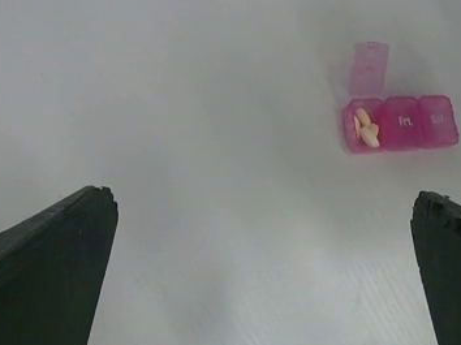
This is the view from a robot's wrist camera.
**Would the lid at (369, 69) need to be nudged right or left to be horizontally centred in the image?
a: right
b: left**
b

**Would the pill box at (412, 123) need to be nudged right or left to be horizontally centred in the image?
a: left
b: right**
a

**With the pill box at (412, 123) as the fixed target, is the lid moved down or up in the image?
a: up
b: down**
b

